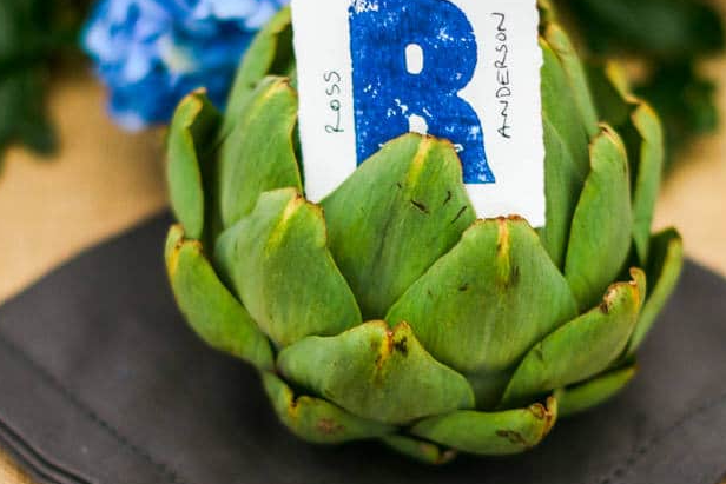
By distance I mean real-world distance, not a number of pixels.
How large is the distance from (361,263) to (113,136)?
29 centimetres

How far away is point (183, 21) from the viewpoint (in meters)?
0.63

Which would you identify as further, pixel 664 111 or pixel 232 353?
pixel 664 111

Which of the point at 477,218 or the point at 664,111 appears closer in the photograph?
the point at 477,218

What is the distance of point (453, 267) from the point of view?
48 cm

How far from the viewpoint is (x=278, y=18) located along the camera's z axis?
0.56m

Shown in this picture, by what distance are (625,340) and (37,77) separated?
1.22ft

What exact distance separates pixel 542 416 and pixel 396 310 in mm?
65

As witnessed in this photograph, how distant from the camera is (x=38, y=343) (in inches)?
24.3

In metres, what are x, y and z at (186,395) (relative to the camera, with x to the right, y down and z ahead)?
(-0.07, 0.06, 0.60)

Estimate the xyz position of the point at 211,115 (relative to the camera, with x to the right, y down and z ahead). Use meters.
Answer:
(-0.06, -0.05, 0.57)

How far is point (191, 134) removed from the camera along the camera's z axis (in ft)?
1.82

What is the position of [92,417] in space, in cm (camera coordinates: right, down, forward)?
(-11, 7, 59)

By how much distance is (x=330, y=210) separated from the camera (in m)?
0.50

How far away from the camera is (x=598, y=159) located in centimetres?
51

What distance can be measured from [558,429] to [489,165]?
12 cm

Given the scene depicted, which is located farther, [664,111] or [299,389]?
[664,111]

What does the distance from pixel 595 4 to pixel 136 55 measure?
269 millimetres

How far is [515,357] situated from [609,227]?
0.06 metres

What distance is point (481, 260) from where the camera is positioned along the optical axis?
48 cm

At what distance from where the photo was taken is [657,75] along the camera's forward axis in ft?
2.47
